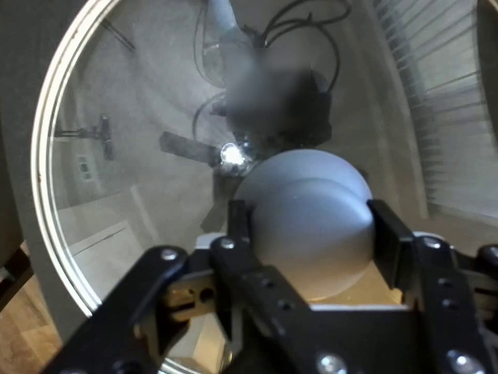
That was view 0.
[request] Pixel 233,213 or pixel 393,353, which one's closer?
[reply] The nearer to the camera, of pixel 393,353 and pixel 233,213, is pixel 393,353.
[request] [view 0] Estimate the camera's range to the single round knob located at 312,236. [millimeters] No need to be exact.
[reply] The depth of the single round knob located at 312,236 is 143 millimeters.
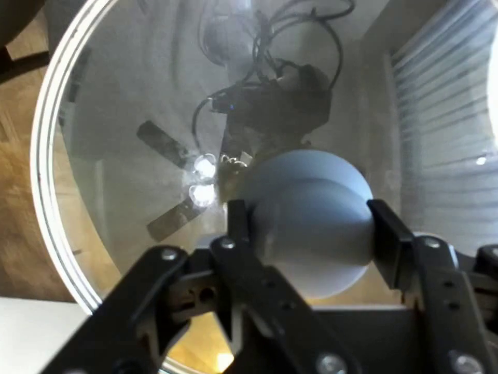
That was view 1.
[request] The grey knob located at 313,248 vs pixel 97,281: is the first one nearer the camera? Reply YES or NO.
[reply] YES
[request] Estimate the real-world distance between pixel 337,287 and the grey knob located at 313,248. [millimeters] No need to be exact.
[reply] distance from pixel 337,287 to the grey knob located at 313,248 is roughly 19 millimeters
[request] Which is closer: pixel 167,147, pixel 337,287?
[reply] Between pixel 337,287 and pixel 167,147, the nearer to the camera turns out to be pixel 337,287.
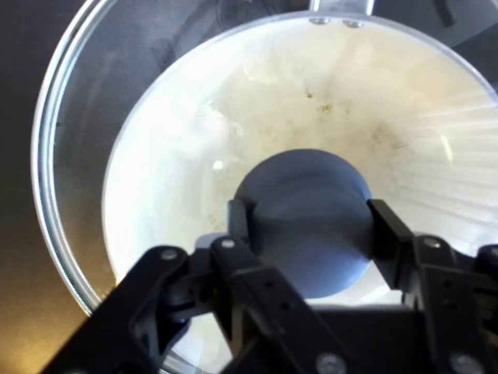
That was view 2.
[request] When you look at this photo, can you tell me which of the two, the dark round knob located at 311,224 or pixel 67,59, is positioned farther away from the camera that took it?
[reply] Between the dark round knob located at 311,224 and pixel 67,59, the one lying at greater depth is pixel 67,59.
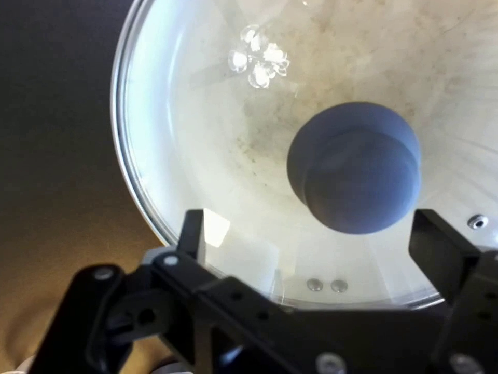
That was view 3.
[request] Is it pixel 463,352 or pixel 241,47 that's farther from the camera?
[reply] Ranking pixel 463,352 and pixel 241,47 by depth, the farther comes out as pixel 241,47.
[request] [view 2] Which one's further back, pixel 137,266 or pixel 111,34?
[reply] Ranking pixel 137,266 and pixel 111,34 by depth, the farther comes out as pixel 111,34.
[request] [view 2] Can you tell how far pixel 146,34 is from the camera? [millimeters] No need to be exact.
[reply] In camera coordinates, pixel 146,34 has a depth of 277 millimeters.
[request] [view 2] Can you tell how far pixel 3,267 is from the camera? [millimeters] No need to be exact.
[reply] The estimated depth of pixel 3,267 from the camera is 351 millimeters.
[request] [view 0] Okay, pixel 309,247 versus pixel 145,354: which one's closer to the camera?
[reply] For pixel 309,247 versus pixel 145,354, closer to the camera is pixel 145,354.
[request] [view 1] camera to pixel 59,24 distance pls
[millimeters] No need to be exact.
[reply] The distance from the camera to pixel 59,24 is 327 millimeters.
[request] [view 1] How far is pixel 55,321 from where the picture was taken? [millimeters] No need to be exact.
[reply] The camera is separated from pixel 55,321 by 1634 millimeters.
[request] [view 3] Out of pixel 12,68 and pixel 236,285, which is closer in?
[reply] Of pixel 236,285 and pixel 12,68, the one nearer the lens is pixel 236,285.
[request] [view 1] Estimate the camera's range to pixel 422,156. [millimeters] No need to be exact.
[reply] From the lens, pixel 422,156 is about 196 millimeters away.
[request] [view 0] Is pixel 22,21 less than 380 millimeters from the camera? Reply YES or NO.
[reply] YES
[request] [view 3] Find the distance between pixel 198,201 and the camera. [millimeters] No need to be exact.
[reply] As far as I can tell, pixel 198,201 is 309 millimeters from the camera.
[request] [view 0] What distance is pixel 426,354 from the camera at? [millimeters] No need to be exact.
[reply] Pixel 426,354 is at a depth of 80 millimeters.
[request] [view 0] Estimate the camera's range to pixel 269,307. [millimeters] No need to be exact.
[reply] Pixel 269,307 is at a depth of 87 millimeters.
